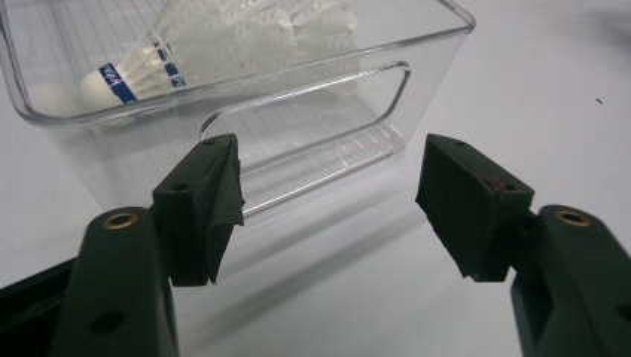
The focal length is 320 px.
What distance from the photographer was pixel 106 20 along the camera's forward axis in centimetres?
22.9

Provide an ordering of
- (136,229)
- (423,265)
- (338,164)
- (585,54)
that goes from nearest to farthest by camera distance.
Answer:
(136,229)
(423,265)
(338,164)
(585,54)

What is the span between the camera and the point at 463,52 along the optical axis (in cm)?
27.8

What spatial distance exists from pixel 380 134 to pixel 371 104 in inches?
1.08

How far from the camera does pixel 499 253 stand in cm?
8.2

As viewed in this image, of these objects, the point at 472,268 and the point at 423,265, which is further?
the point at 423,265

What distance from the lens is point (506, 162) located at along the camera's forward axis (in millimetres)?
204

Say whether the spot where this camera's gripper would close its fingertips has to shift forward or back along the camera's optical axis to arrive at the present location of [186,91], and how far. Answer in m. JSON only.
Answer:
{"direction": "back", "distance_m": 0.023}

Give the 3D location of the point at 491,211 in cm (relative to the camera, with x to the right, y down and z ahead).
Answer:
(4.2, 0.8, 7.7)

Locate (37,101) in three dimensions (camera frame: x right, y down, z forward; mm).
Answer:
(-152, -42, 175)

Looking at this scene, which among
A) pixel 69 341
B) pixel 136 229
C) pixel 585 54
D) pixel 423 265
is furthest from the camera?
pixel 585 54

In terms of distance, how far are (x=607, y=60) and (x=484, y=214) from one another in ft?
1.164

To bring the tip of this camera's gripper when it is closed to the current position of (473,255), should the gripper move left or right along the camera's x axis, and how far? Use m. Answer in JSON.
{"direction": "right", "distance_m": 0.037}

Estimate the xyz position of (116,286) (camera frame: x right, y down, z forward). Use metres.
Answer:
(-0.035, 0.019, 0.056)

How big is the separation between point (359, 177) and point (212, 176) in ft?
0.362

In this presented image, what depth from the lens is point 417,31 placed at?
0.521 ft

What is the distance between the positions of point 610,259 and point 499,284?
10.3 cm

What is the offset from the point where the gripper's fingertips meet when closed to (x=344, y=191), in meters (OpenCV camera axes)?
(0.011, 0.011, 0.065)

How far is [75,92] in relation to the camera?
0.602 feet

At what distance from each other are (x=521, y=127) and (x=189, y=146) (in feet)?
0.753

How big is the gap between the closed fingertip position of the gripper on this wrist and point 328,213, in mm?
60

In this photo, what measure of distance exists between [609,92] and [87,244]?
37.3 cm

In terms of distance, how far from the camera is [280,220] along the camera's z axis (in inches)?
6.16

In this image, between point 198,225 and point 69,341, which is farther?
point 198,225

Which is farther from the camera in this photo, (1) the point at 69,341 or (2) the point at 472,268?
(2) the point at 472,268

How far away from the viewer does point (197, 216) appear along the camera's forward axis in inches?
2.84

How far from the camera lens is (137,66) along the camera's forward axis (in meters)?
0.154
